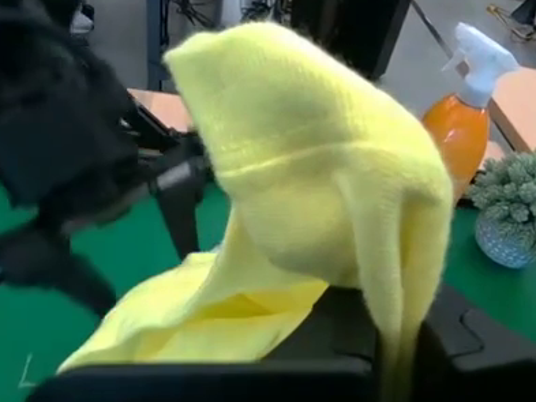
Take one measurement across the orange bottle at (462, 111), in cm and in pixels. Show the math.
Real size ~ 6.1 cm
Opposite edges: (436, 102), (489, 122)
Size in the image = sqrt((489 - 436)**2 + (122 - 102)**2) = 57 px
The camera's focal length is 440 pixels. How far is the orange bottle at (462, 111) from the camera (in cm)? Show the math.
Depth = focal length * real size / size in the image = 440 * 6.1 / 57 = 47.1 cm
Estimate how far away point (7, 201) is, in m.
0.463
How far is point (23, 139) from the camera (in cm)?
19.2
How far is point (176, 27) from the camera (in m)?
2.321
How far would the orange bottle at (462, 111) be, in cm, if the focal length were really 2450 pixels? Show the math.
Depth = focal length * real size / size in the image = 2450 * 6.1 / 57 = 262.2 cm
